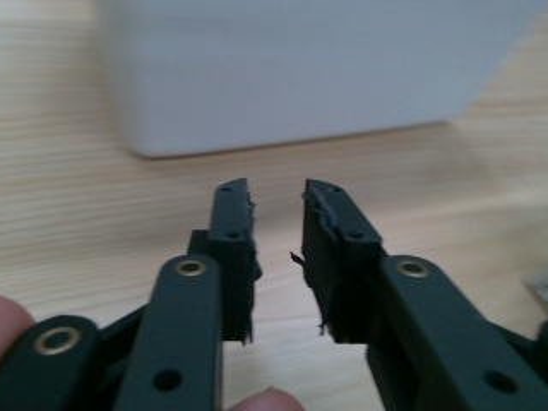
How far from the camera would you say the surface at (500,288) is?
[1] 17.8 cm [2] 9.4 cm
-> 1
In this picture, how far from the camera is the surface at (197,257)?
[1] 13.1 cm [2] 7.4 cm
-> 2
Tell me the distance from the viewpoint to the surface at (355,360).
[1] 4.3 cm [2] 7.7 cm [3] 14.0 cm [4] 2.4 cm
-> 3
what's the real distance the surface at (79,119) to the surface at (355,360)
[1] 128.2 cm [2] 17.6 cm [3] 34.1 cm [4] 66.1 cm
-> 2
